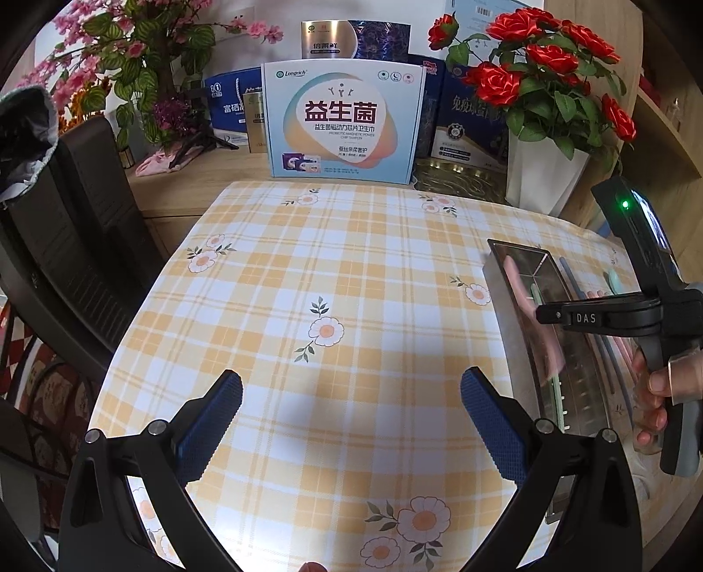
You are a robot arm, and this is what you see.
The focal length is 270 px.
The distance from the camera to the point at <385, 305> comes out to 26.2 cm.
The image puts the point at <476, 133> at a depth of 53.2 cm.
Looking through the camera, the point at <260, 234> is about 32.6 cm away.
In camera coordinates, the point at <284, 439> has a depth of 17.5 cm.
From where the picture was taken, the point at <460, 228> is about 35.6 cm away.
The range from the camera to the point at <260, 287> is 26.9 cm.
